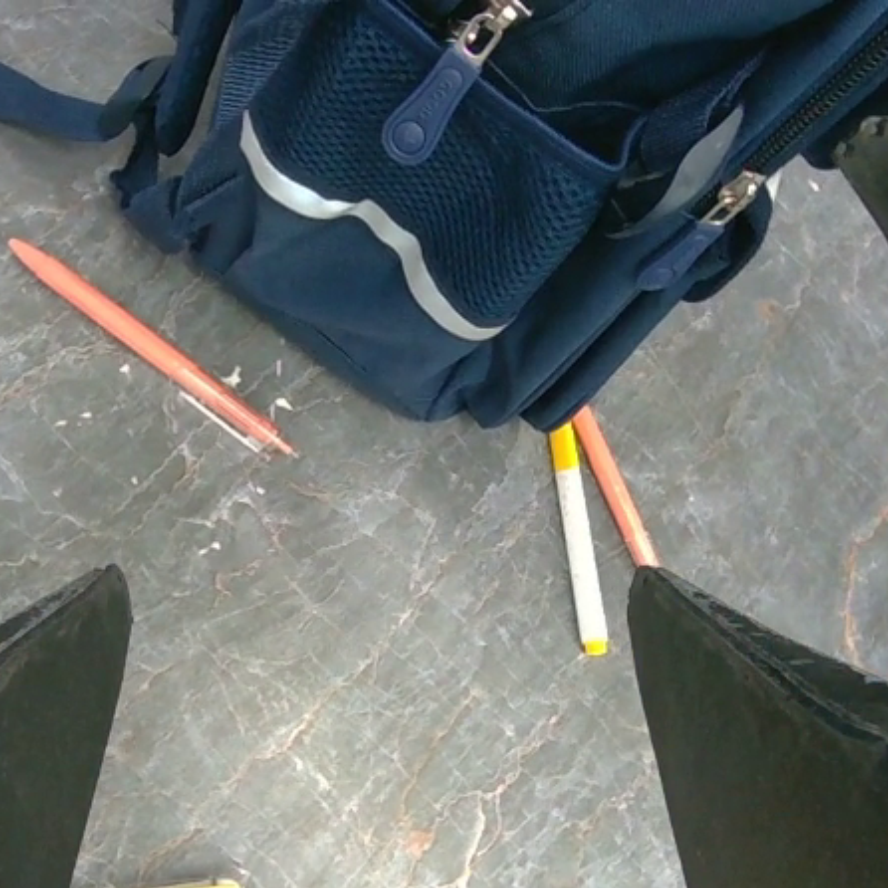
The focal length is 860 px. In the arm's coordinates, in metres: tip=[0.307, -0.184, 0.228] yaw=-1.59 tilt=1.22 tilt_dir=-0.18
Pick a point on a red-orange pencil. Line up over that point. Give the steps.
Red-orange pencil: pixel (632, 536)
Where the gripper would land: (172, 684)
Error right in the image ≈ 0.228 m
Error up in the image ≈ 0.078 m
Image right, in the arm's axes = (cos(yaw), sin(yaw)) = (cos(-1.59), sin(-1.59)) = (-0.019, -1.000)
Image up, in the arm's axes = (-sin(yaw), cos(yaw)) = (1.000, -0.019)
Move = error right × image right + error up × image up = 0.228 × (-0.019, -1.000) + 0.078 × (1.000, -0.019) = (0.074, -0.229) m
Goal = tip + move = (0.307, -0.184) + (0.074, -0.229) = (0.381, -0.413) m
Length of the move = √(0.074² + (-0.229)²) = 0.241 m
Lined up before moving (within 0.02 m)? 0.241 ≥ 0.02, so no
